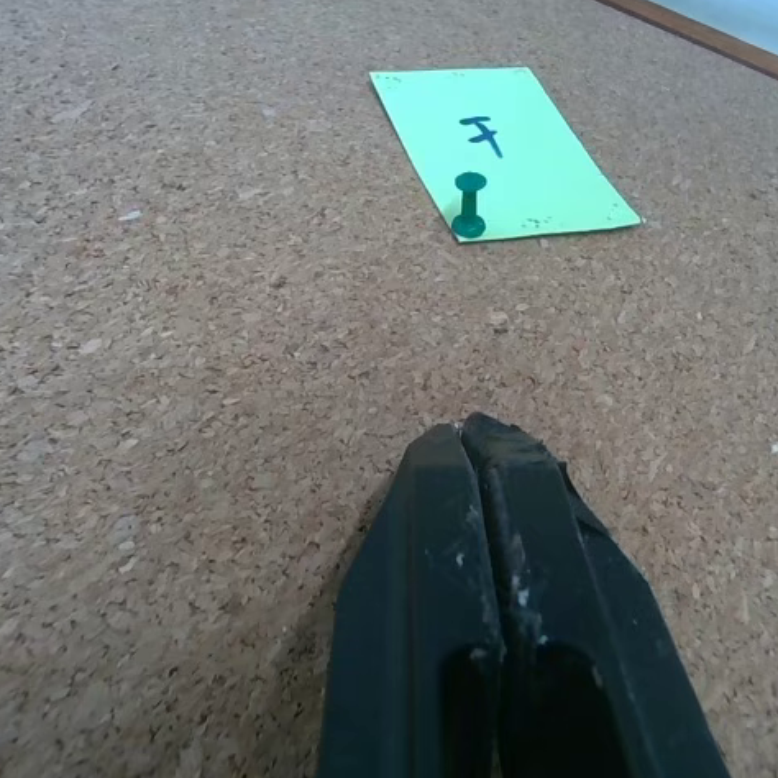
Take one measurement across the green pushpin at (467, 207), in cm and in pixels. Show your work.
True size ~ 1.4 cm
Edges: (467, 237), (469, 173)
Size in pixels = sqrt((469 - 467)**2 + (237 - 173)**2) = 64 px
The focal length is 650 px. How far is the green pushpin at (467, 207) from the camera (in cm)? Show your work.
Distance from the camera = focal length * true size / size in pixels = 650 * 1.4 / 64 = 14.2 cm
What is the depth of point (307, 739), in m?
0.077
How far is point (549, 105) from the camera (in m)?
0.192
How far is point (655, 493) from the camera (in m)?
0.109
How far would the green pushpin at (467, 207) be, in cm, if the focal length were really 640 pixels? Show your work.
Distance from the camera = focal length * true size / size in pixels = 640 * 1.4 / 64 = 14.0 cm
